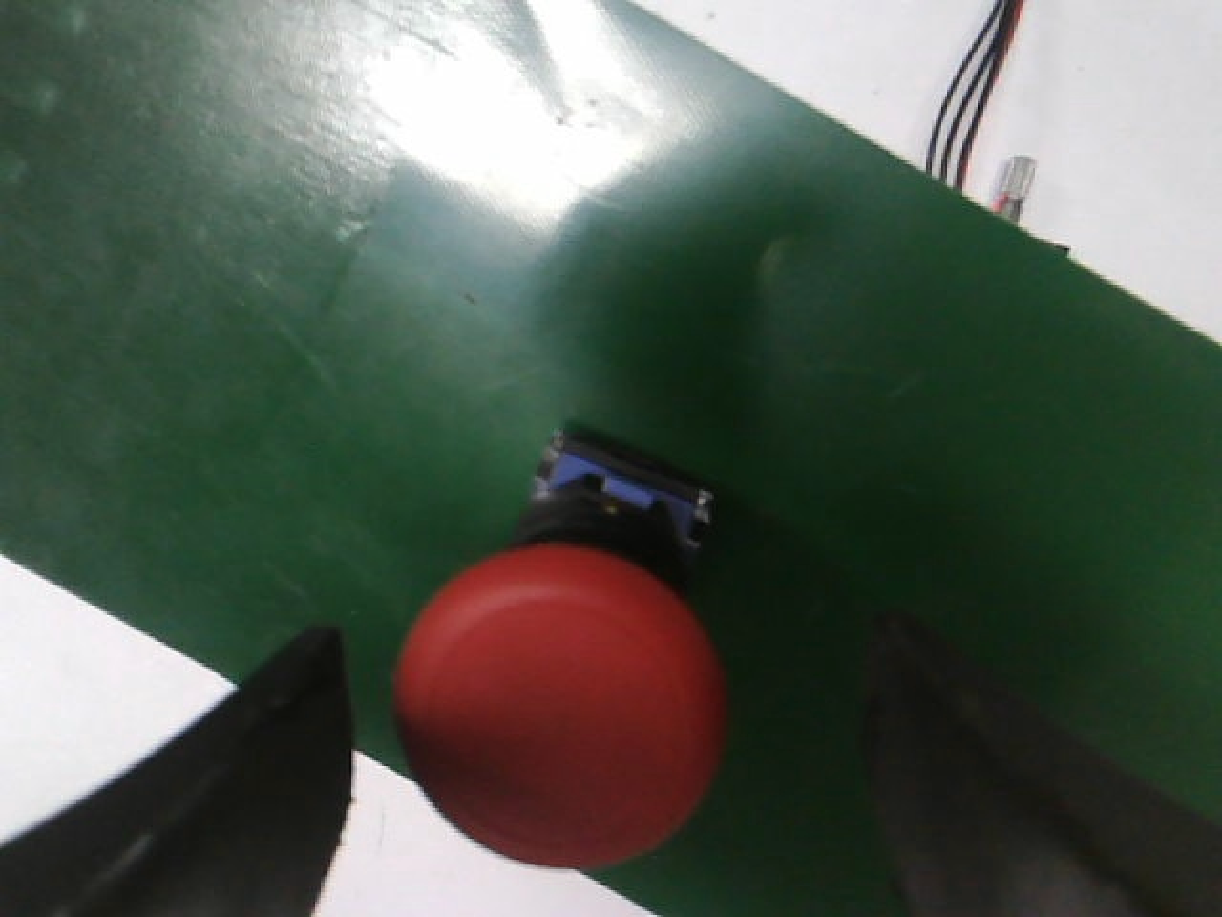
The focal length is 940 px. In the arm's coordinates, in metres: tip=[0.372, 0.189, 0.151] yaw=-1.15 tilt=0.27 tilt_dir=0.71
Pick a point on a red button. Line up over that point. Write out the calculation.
Red button: at (562, 686)
Spot straight below the gripper: (629, 694)
Gap right in the image ≈ -0.006 m
Gap up in the image ≈ 0.006 m
Image right, in the arm's axes = (cos(yaw), sin(yaw)) = (cos(-1.15), sin(-1.15)) = (0.408, -0.913)
Image up, in the arm's axes = (-sin(yaw), cos(yaw)) = (0.913, 0.408)
Move = gap right * image right + gap up * image up = -0.006 * (0.408, -0.913) + 0.006 * (0.913, 0.408) = (0.003, 0.008) m
Target = tip + move = (0.372, 0.189) + (0.003, 0.008) = (0.375, 0.197) m
Length of the move = sqrt(0.003^2 + 0.008^2) = 0.009 m
Lined up before the move (within 0.02 m)? 0.009 < 0.02, so yes
